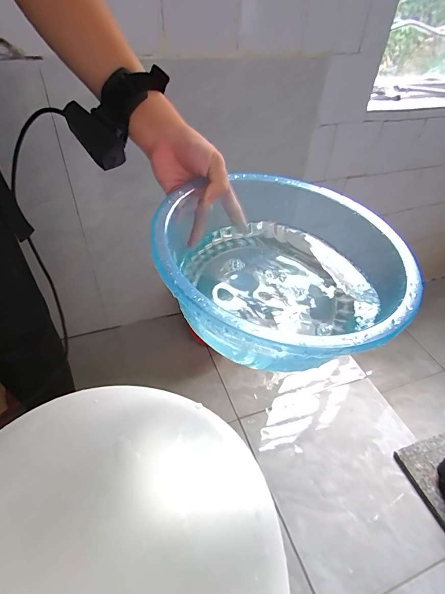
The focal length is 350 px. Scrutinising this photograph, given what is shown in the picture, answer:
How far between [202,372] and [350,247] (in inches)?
26.90

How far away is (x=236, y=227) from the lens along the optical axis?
1.345 feet

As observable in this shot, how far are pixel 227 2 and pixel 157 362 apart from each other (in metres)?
0.853

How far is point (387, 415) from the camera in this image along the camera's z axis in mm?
901

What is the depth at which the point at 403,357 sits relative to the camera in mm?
1254

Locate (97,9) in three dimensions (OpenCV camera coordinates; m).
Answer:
(-0.116, -0.266, 0.321)

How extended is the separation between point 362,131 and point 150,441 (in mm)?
934

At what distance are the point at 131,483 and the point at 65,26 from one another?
0.441 m

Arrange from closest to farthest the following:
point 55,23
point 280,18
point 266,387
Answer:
point 55,23 → point 280,18 → point 266,387

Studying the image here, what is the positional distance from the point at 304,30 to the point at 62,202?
2.114 feet

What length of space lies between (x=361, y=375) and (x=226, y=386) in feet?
1.319

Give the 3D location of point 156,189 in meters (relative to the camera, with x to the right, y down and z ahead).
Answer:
(-0.160, -0.263, 0.847)

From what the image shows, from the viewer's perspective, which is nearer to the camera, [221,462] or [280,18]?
[221,462]

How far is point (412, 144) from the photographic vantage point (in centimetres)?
102.4

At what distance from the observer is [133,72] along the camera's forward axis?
0.339 metres

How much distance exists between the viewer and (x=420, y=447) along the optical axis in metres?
0.832

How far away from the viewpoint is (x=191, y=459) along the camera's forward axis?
0.365 meters

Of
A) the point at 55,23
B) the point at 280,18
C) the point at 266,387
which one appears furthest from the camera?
the point at 266,387

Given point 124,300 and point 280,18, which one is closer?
point 280,18

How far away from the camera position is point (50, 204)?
779 millimetres

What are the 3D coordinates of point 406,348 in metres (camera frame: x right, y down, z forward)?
(0.684, 0.192, 1.284)

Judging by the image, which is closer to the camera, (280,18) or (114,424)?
(114,424)

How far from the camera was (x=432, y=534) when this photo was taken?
2.312ft
